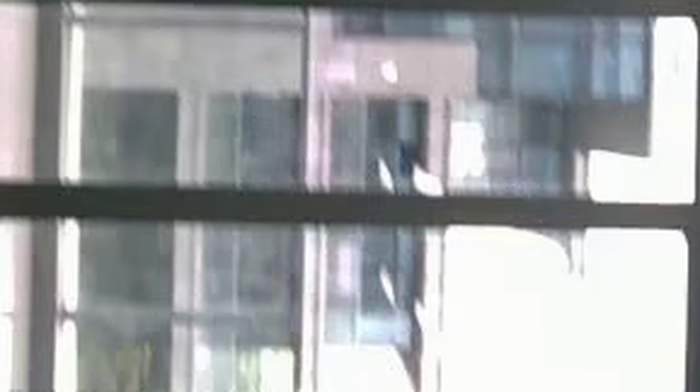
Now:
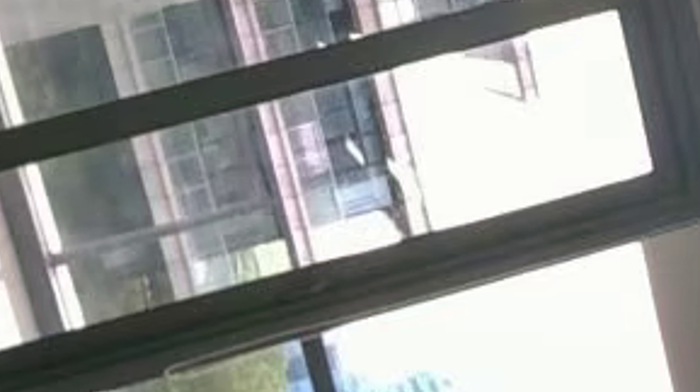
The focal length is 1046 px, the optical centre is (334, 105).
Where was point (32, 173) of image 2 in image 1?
[70, 222]
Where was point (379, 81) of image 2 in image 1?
[431, 233]
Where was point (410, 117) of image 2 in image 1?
[450, 264]
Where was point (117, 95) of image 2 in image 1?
[174, 167]
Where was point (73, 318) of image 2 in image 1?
[66, 377]
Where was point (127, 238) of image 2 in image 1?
[142, 312]
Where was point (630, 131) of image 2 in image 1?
[675, 362]
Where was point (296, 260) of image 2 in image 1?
[299, 380]
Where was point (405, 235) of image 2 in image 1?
out of view
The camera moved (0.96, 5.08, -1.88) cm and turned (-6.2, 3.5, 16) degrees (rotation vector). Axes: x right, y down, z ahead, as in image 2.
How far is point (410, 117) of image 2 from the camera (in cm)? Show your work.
Match in image 1: (450, 264)
Lens distortion: small
Corrected for the turn = (450, 264) rotated by (6.2, -3.5, -16) degrees = (409, 122)
Shift in y = 122 - 117 = 5 px, too small to triangulate
Estimated depth ≈ 284.2 cm
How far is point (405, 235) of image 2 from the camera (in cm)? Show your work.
Match in image 1: out of view, so can't triangulate
Estimated depth ≈ 286.1 cm
